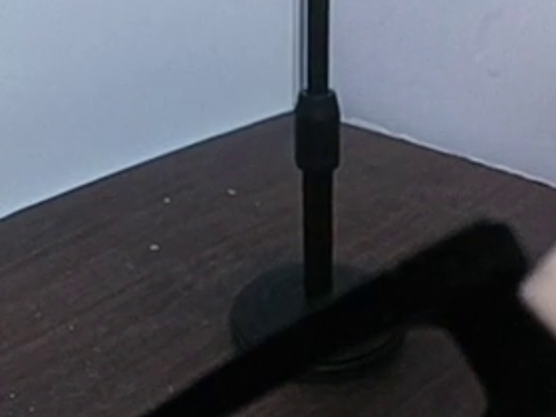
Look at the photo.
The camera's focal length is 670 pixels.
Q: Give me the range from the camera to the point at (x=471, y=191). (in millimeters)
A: ~596 mm.
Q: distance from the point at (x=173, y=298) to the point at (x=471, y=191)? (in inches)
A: ~12 in.
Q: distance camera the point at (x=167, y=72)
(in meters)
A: ~0.71 m.
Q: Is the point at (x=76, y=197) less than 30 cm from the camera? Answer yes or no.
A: No.
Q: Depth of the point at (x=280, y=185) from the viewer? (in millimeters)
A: ~615 mm.
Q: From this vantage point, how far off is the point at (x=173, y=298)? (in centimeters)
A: ~45 cm.
